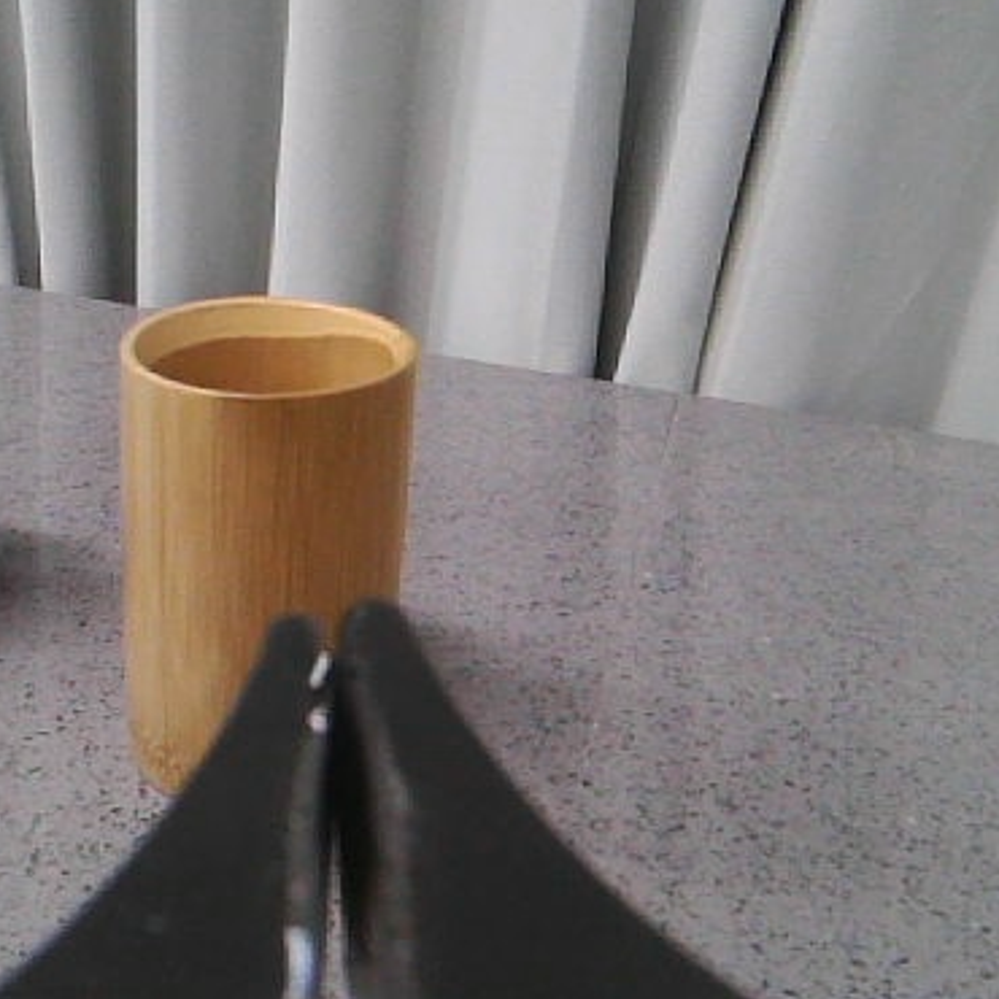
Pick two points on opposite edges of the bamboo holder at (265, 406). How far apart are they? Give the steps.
Real size ≈ 7.6 cm
Edge pixels: (125, 544), (403, 544)
Size in pixels = 403 - 125 = 278 px
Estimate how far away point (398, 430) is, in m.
0.354
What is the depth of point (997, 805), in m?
0.397
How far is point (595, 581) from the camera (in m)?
0.511
